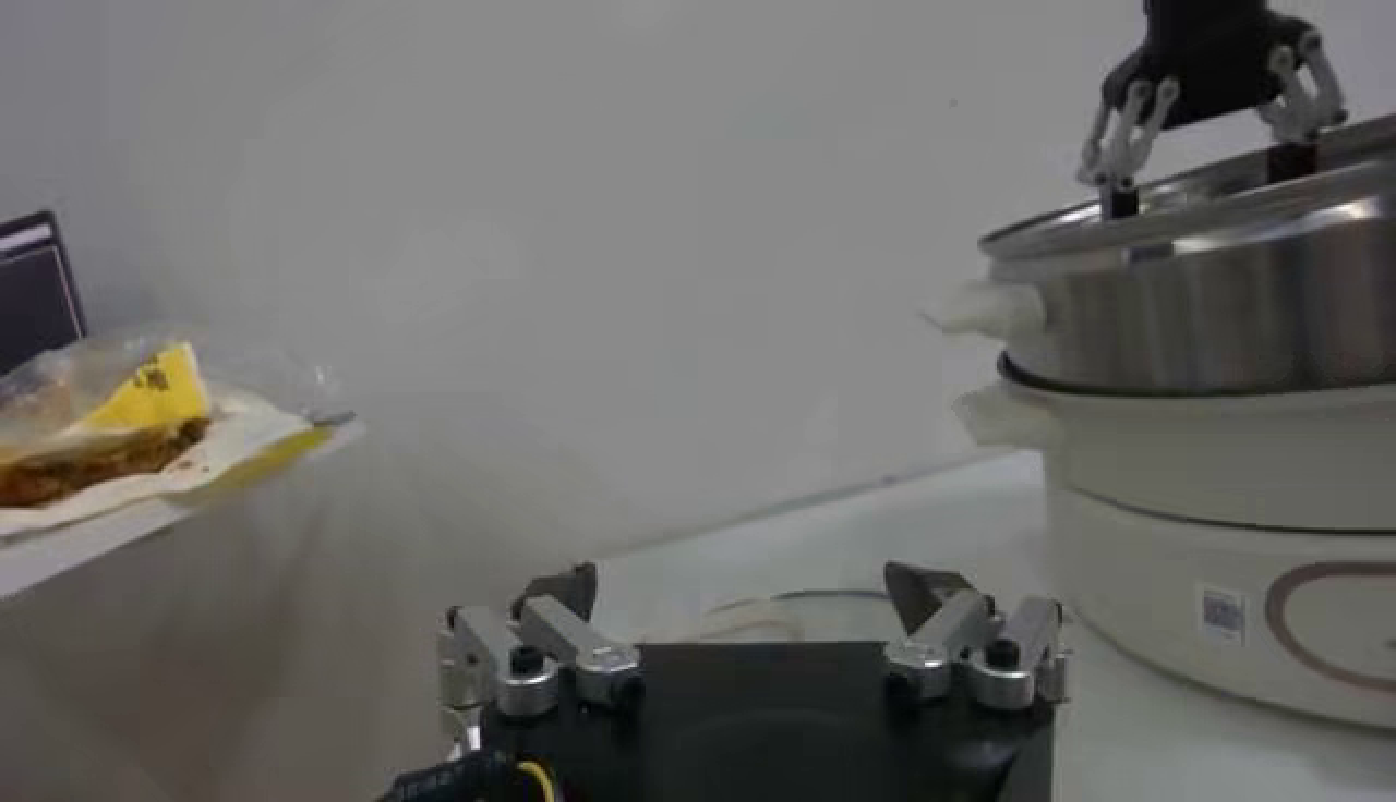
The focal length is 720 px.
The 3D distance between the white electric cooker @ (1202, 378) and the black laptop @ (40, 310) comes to eighty-nine centimetres.
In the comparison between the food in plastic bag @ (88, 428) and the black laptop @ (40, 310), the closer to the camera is the food in plastic bag.
